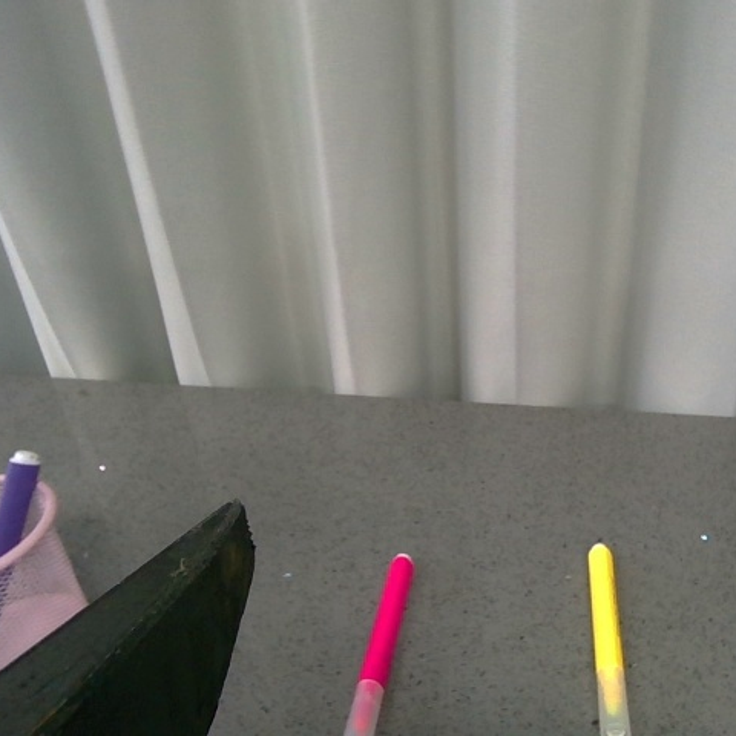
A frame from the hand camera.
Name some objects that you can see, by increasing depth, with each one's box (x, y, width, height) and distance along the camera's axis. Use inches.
- pink marker: [343, 554, 71, 182]; 16.0 in
- yellow marker: [587, 543, 43, 193]; 16.8 in

